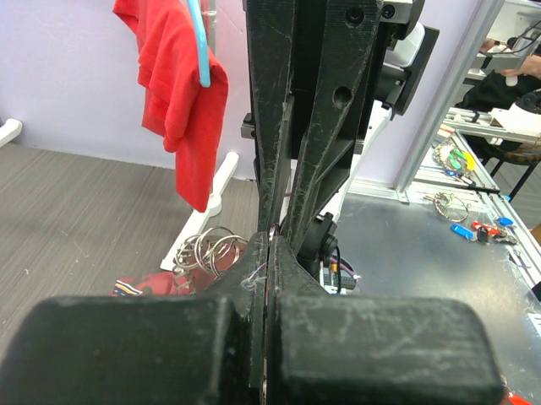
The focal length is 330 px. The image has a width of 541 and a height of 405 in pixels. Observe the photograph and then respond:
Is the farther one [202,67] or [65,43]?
[65,43]

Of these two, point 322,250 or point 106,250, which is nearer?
point 322,250

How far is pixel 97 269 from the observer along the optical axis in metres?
0.55

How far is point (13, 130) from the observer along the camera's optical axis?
30.91 inches

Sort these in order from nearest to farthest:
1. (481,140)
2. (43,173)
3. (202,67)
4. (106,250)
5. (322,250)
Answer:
1. (202,67)
2. (322,250)
3. (106,250)
4. (43,173)
5. (481,140)

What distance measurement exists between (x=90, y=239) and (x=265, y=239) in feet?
1.84

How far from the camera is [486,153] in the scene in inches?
49.42

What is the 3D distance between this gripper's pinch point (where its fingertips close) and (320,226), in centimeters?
35.1

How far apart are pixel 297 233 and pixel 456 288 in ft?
1.92

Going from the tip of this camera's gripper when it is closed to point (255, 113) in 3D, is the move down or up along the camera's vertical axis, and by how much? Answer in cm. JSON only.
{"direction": "up", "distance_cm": 6.0}

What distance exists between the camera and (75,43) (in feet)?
2.19

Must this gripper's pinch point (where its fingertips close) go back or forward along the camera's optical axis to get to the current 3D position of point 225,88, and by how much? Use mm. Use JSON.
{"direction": "forward", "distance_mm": 235}

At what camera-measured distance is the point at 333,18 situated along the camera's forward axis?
0.14 m

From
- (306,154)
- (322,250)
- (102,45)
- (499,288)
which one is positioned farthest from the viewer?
(102,45)

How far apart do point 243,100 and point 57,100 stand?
17.17 inches

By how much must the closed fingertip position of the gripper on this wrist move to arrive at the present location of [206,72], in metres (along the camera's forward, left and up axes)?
(0.206, 0.067, 0.158)

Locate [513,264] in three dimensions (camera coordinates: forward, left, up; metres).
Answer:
(0.678, -0.503, -0.126)

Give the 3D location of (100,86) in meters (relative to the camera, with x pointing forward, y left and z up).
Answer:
(0.722, 0.375, 0.259)

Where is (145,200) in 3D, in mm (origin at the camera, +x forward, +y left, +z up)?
(689, 260, 7)

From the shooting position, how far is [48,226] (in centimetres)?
60.4

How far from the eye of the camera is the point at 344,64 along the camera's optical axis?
0.14 meters

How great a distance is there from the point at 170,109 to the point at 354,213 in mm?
475

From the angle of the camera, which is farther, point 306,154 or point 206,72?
point 206,72

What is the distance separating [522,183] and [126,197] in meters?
1.71

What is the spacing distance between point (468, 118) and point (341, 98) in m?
1.27

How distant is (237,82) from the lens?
2.264 ft

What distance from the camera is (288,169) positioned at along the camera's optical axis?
17.7cm
